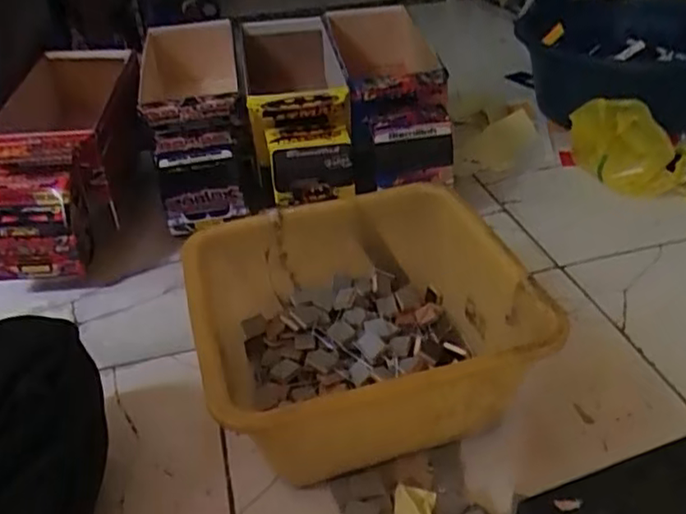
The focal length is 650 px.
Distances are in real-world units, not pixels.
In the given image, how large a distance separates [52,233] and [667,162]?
2.447 feet

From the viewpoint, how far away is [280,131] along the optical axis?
0.741 meters

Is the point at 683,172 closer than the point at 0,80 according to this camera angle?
Yes

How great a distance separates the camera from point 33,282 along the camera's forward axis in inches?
29.19

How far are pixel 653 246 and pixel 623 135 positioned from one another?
0.637ft

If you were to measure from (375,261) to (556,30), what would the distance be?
22.12 inches

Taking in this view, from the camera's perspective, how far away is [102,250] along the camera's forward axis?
78.9 centimetres

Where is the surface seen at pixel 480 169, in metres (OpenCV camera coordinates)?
(0.196, -0.125, 0.924)

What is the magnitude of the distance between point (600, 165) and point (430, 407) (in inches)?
20.54

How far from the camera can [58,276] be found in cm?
73.9

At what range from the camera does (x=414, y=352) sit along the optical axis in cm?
59.2

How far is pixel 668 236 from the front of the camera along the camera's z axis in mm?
754

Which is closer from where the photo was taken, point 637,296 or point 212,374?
point 212,374

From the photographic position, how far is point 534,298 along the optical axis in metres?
0.496

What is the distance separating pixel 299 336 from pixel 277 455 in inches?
6.68

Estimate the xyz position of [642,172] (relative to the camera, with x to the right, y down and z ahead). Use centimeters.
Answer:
(38.9, -10.9, 83.4)

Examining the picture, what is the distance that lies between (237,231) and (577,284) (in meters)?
0.367

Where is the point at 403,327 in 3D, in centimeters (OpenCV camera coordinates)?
(5.8, 6.7, 62.1)

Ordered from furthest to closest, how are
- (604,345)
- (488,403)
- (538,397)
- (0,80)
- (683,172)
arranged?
(0,80), (683,172), (604,345), (538,397), (488,403)

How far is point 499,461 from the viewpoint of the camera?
1.699 feet

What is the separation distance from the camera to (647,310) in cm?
64.7

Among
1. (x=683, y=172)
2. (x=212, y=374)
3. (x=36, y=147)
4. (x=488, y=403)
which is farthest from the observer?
(x=683, y=172)

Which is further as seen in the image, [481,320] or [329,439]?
[481,320]
